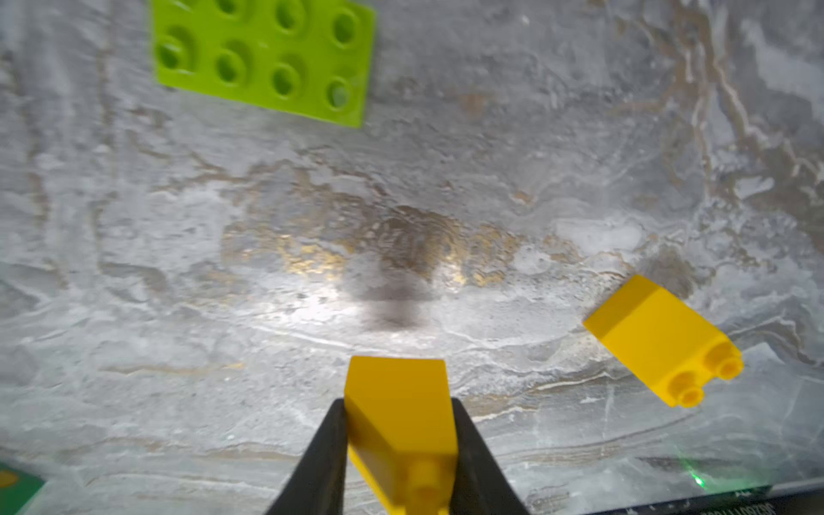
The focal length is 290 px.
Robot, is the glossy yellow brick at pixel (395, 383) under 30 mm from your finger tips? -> Yes
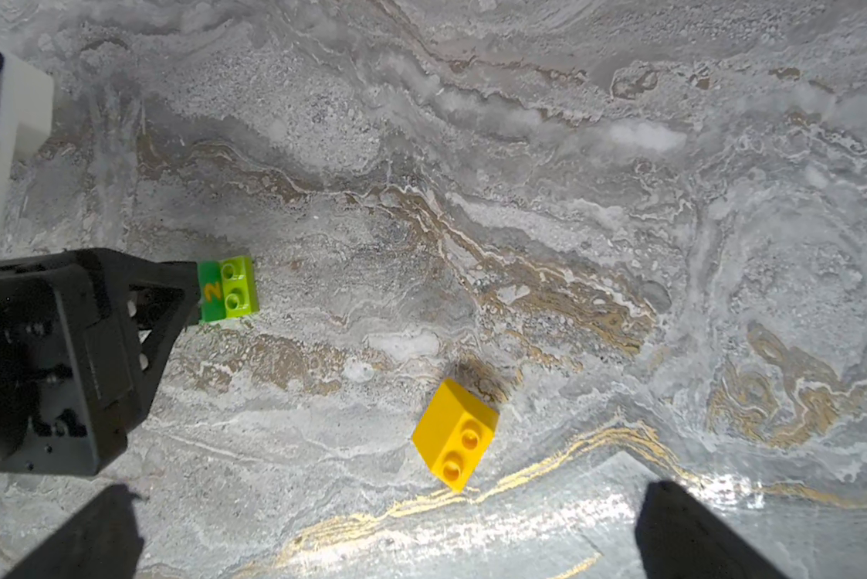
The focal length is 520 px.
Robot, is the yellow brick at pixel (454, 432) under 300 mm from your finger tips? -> Yes
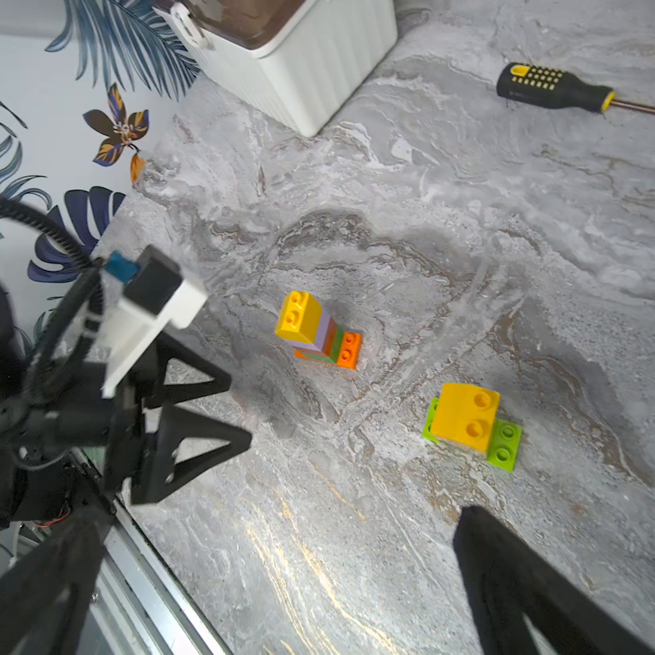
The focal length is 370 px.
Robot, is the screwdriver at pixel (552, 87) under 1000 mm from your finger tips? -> Yes
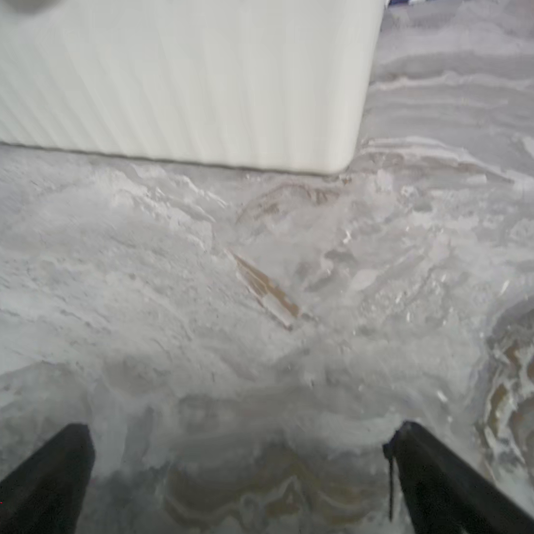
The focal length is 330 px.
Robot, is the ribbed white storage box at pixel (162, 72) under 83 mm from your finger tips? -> No
